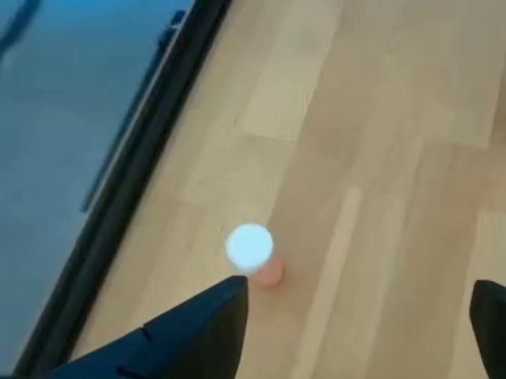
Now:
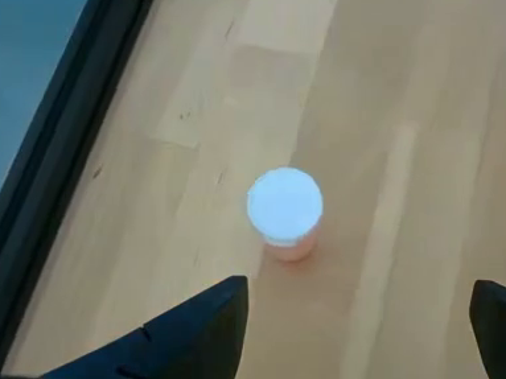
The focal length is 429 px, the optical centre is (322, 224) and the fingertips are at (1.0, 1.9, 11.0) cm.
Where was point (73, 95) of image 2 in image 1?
[128, 171]
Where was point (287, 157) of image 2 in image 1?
[268, 213]
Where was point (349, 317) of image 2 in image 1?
[302, 331]
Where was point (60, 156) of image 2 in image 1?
[117, 213]
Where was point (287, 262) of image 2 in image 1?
[263, 289]
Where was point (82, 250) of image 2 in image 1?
[126, 279]
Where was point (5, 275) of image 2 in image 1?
[75, 299]
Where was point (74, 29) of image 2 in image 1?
[132, 128]
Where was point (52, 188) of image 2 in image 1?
[110, 235]
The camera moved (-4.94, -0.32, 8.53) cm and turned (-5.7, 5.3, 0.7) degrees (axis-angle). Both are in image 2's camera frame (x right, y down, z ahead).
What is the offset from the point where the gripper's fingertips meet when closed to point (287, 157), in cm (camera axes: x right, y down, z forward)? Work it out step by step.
In image 1: (268, 213)
Lens distortion: small
Without the rotation = (268, 213) rotated by (5.7, -5.3, -0.7) degrees = (226, 170)
Parallax in x = 226 - 287 = -61 px
Pixels from centre = 226 - 322 = -96 px
Depth = (focal length × move right - pixels from centre × move ahead) / parallax = (429 × (-4.94) - (-96) × 8.53) / (-61) = (-2119.26 - (-818.88)) / (-61) = -1300.38 / (-61) = 21.3 cm
Right of the camera = (x - centre x) × depth / focal length = (287 - 322) × 21.3 / 429 = -1.7 cm
Down from the camera = (y - centre y) × depth / focal length = (157 - 224) × 21.3 / 429 = -3.3 cm
From the fingertips = (right, down, depth) - fingertips = (-1.7, -3.3, 21.3) - (1.0, 1.9, 11.0) = (-2.7, -5.2, 10.3) cm
Is that point where the fingertips would close? no
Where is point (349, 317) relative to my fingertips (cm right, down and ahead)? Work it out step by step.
In image 1: (302, 331)
Lens distortion: small
Without the rotation = (302, 331) rotated by (5.7, -5.3, -0.7) degrees = (264, 288)
Parallax in x = 264 - 349 = -85 px
Pixels from centre = 264 - 322 = -58 px
Depth = (focal length × move right - pixels from centre × move ahead) / parallax = (429 × (-4.94) - (-58) × 8.53) / (-85) = (-2119.26 - (-494.74)) / (-85) = -1624.52 / (-85) = 19.1 cm
Right of the camera = (x - centre x) × depth / focal length = (349 - 322) × 19.1 / 429 = 1.2 cm
Down from the camera = (y - centre y) × depth / focal length = (317 - 224) × 19.1 / 429 = 4.1 cm
From the fingertips = (right, down, depth) - fingertips = (1.2, 4.1, 19.1) - (1.0, 1.9, 11.0) = (0.2, 2.2, 8.1) cm
Is that point where the fingertips would close? no
